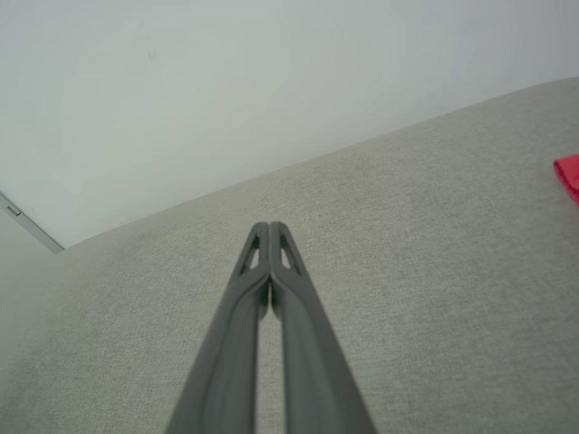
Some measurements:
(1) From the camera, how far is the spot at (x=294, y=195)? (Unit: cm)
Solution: ~39.6 centimeters.
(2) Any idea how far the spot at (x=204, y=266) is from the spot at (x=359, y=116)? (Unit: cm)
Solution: ~44.2 centimeters.
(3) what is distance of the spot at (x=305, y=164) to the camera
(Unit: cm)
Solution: ~48.8 centimeters.
